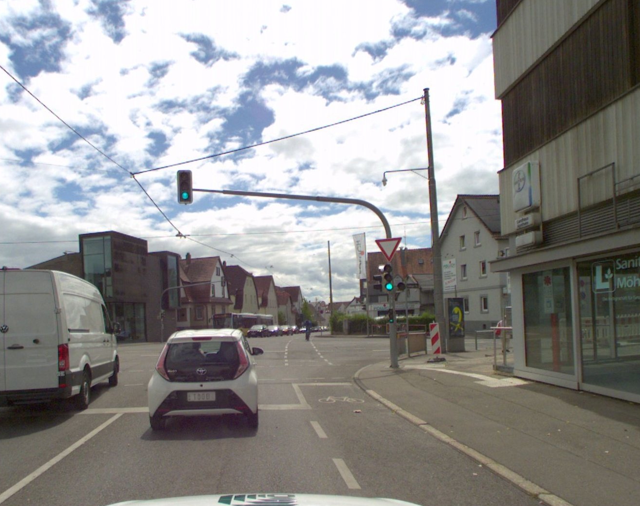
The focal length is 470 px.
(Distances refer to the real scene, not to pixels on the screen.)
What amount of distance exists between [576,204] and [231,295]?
220 feet

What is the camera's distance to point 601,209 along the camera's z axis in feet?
27.6

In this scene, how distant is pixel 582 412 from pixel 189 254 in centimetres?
6049

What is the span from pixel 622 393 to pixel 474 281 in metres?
39.1

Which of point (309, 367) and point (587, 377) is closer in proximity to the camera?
point (587, 377)

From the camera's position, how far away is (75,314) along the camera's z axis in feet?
26.2

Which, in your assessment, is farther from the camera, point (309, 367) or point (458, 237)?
point (458, 237)

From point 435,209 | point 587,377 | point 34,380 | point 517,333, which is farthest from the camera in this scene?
point 435,209

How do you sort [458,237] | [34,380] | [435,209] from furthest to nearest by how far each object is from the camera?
[458,237], [435,209], [34,380]

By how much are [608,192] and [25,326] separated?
9.29m

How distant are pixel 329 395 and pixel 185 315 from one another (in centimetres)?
5294

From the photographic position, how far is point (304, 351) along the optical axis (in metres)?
23.9

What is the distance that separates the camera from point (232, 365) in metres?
6.35

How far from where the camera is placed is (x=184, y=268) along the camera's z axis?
62750 millimetres

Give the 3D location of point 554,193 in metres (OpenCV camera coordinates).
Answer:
(4.13, -0.97, 9.46)

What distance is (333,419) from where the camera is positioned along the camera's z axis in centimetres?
718

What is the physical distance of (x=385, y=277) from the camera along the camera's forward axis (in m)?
80.0

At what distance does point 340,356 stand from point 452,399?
12514 millimetres

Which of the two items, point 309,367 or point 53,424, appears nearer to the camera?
point 53,424

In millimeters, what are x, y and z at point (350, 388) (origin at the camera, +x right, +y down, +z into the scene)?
(634, 3078, 10623)

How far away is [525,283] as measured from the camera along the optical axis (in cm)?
1056

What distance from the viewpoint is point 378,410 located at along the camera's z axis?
8078mm

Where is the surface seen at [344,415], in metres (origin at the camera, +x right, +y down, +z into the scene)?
(0.37, 2.66, 7.66)
